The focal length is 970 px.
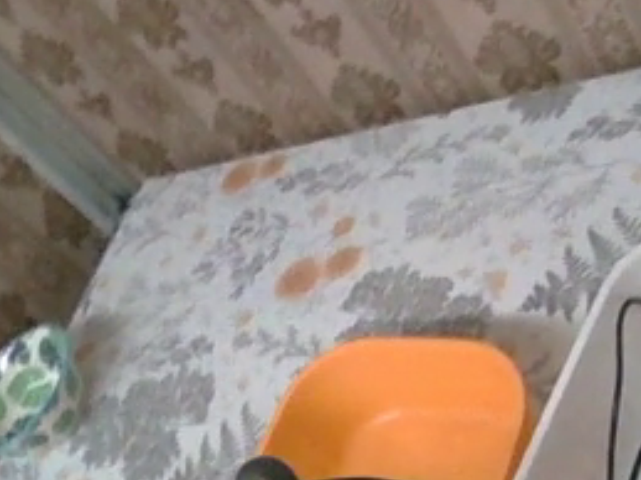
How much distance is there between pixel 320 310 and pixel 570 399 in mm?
273

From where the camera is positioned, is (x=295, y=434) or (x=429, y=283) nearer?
(x=295, y=434)

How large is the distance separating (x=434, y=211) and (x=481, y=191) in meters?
0.038

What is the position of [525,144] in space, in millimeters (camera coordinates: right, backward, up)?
(146, -698, 67)

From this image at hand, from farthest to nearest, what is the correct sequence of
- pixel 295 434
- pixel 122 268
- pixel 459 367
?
pixel 122 268 > pixel 295 434 > pixel 459 367

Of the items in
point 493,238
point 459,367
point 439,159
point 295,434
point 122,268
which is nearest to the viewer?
point 459,367

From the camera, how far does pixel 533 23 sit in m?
0.702

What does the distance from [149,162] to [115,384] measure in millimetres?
283

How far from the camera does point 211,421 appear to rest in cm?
70.3

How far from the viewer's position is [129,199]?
3.431ft

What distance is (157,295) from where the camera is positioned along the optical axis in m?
0.851

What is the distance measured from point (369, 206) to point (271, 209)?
0.113 m

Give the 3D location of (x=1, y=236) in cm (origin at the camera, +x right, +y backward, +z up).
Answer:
(-31.7, -95.6, 0.3)

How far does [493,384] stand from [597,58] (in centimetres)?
29.6

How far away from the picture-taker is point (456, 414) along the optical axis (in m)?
0.569

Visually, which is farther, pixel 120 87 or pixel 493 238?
pixel 120 87

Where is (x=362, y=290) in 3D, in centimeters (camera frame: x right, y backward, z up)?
(3.0, -69.9, -3.7)

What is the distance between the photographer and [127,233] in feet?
3.130

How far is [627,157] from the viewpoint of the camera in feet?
2.076

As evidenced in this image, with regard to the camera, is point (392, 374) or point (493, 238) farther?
point (493, 238)

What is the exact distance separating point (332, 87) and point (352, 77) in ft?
0.077

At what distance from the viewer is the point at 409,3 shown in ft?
2.378

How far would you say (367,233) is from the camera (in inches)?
29.02
